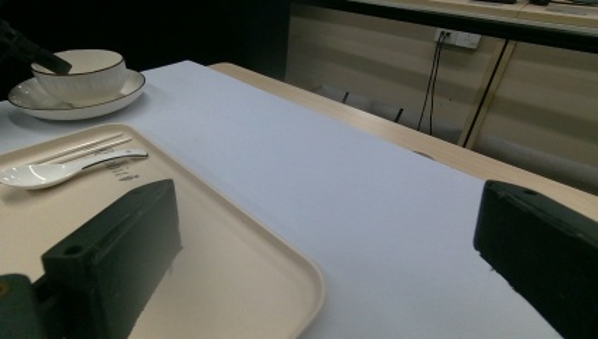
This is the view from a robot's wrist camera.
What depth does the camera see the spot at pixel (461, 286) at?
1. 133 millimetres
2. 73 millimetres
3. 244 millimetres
3
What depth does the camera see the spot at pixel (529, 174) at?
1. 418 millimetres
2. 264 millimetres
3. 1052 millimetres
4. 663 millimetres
1
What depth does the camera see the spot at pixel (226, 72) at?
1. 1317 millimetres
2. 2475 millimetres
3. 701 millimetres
3
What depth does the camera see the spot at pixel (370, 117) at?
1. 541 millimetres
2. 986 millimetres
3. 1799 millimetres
1
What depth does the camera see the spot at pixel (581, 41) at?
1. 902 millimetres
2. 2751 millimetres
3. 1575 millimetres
1
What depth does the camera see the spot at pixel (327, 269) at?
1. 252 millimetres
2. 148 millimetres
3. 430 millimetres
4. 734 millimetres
1
